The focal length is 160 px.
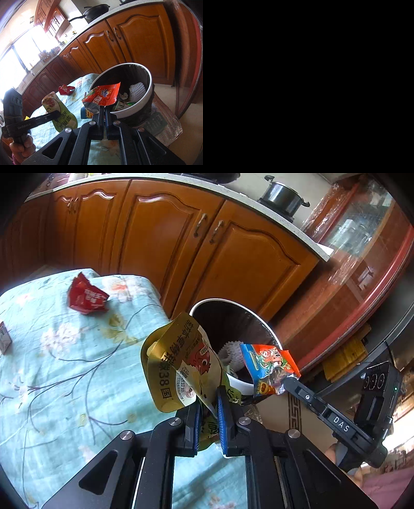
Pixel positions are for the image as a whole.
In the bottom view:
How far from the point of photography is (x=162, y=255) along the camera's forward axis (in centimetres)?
61.1

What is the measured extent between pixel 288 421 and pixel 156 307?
1.04 metres

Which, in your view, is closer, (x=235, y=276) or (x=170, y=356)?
(x=170, y=356)

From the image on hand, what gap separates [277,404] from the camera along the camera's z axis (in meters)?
0.94

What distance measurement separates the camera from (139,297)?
0.26 metres

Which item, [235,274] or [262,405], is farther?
[262,405]

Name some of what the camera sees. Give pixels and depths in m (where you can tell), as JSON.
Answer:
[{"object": "light blue floral cloth", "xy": [65, 367]}, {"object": "white-rimmed trash bin", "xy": [261, 325]}, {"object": "packet", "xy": [269, 367]}, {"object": "yellow-green pouch", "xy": [181, 364], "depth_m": 0.089}, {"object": "small box", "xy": [4, 339]}, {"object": "red wrapper", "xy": [87, 295]}]

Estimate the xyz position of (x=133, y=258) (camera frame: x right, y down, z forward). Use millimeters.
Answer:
(-372, -434, 630)

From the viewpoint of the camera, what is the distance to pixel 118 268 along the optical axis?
677mm

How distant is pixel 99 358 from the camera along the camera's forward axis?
0.16m

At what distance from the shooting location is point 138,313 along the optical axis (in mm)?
232

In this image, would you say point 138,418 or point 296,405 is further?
point 296,405

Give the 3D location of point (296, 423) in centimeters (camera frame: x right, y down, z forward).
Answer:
(59.5, 53.2, 90.0)

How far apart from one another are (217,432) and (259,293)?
66.6cm

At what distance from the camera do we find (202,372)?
10.1 centimetres

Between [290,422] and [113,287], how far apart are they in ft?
3.75

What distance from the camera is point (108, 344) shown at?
0.18 m

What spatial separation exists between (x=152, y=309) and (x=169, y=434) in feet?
0.75
